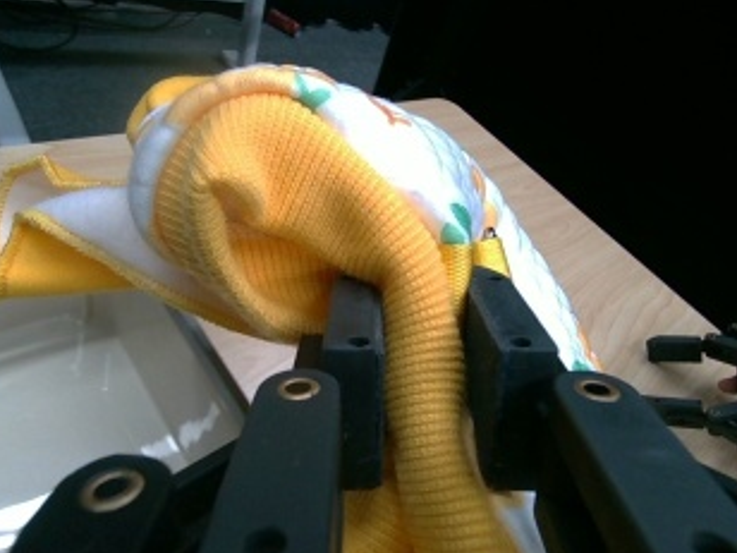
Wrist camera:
[request] Which is further off, the spot at pixel (242, 187) or the spot at pixel (111, 49)? Answer in a sentence.
[reply] Between the spot at pixel (242, 187) and the spot at pixel (111, 49), the more distant from the lens is the spot at pixel (111, 49).
[request] Depth estimate for the spot at pixel (302, 34), please. A rough figure will do. Answer in a sentence.
[reply] The distance between the lens and the spot at pixel (302, 34) is 2.2 meters.
[request] The spot at pixel (142, 439) to the spot at pixel (302, 34), how far? A rough figure will do. Answer in a sentence.
[reply] The direct distance between the spot at pixel (142, 439) and the spot at pixel (302, 34) works out to 2.2 meters.
[request] How far away does the spot at pixel (142, 439) sit from the point where this was shot? A rough figure will do. Answer in a sentence.
[reply] From where the picture was taken, the spot at pixel (142, 439) is about 0.3 meters away.
[request] Tell me which of the spot at pixel (190, 190) and the spot at pixel (94, 130) sits nearer to the lens. Answer in a sentence.
[reply] Weighing the spot at pixel (190, 190) against the spot at pixel (94, 130) for camera distance, the nearer is the spot at pixel (190, 190).
